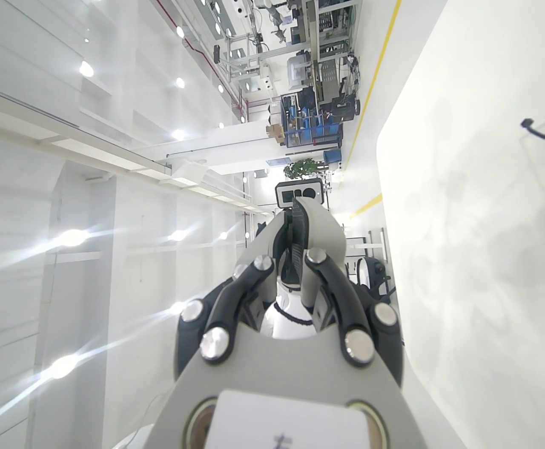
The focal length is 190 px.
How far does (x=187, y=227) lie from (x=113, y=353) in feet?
9.195

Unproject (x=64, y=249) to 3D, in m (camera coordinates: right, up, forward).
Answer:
(-3.889, -0.691, 3.280)

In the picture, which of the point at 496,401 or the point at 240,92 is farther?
the point at 240,92

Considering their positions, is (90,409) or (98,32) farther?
(98,32)

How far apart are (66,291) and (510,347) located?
201.75 inches

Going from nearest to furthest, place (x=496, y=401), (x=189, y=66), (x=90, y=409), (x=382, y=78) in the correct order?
(x=496, y=401) → (x=382, y=78) → (x=90, y=409) → (x=189, y=66)

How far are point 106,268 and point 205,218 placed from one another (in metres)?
2.513

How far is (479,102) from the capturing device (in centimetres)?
20.4

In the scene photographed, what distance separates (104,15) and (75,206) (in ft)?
11.524

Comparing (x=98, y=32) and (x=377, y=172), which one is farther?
(x=98, y=32)

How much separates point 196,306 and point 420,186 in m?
0.383

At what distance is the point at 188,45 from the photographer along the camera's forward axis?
17.055 ft

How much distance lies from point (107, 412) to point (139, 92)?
597.8cm

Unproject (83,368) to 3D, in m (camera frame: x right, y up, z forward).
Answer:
(-3.523, -2.717, 3.216)

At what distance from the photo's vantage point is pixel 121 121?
371.2 cm

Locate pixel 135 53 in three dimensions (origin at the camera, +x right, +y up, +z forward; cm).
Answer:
(-312.7, 319.9, 386.4)

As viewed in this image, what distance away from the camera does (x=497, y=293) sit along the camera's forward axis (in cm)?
19.9

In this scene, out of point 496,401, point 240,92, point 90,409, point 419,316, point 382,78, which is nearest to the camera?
point 496,401

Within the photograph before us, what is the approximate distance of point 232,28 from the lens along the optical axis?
15.708ft

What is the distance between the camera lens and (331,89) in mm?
3701

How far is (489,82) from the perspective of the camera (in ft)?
0.623

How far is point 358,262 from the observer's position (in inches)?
116.52

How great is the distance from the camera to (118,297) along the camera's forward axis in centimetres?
357.2
